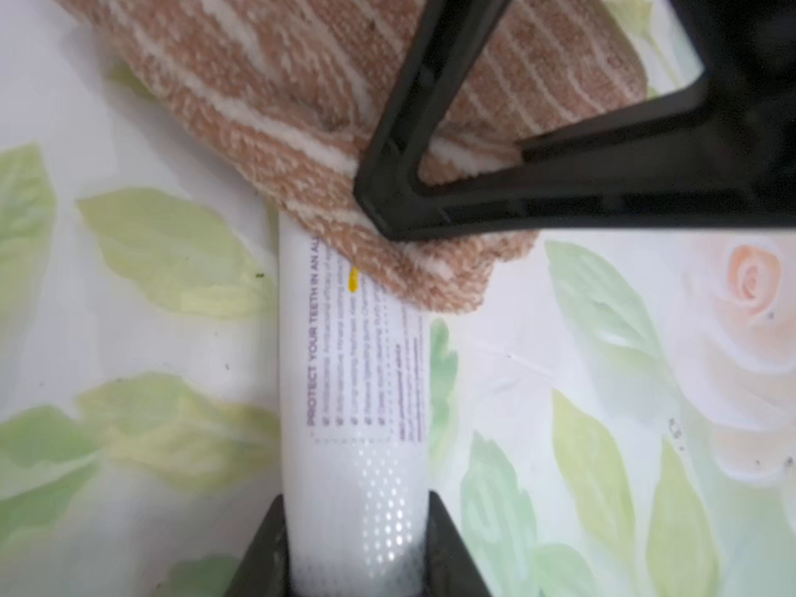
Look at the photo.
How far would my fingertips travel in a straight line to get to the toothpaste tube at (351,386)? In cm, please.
3.3 cm
